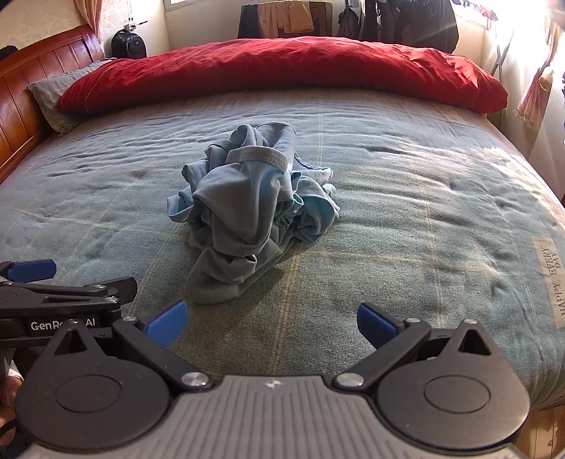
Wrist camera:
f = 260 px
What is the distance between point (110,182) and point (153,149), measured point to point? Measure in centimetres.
13.0 cm

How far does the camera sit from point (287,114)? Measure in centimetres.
56.3 cm

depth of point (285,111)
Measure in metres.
0.579 m

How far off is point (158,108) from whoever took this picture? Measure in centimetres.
73.8 cm

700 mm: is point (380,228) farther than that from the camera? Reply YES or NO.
NO

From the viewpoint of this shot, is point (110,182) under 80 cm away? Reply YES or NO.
YES

